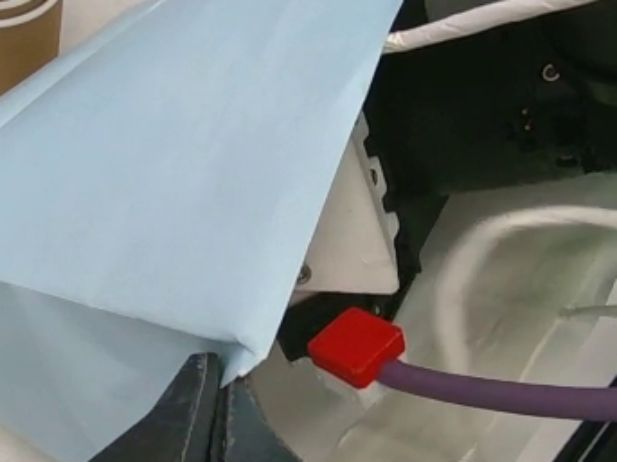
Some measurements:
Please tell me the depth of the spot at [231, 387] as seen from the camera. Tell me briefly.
Around 122 mm.
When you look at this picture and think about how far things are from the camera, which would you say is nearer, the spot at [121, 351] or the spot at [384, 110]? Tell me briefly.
Closer: the spot at [121, 351]
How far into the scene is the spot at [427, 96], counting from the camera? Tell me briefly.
217 mm from the camera.
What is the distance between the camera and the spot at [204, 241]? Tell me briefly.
164 mm or so.
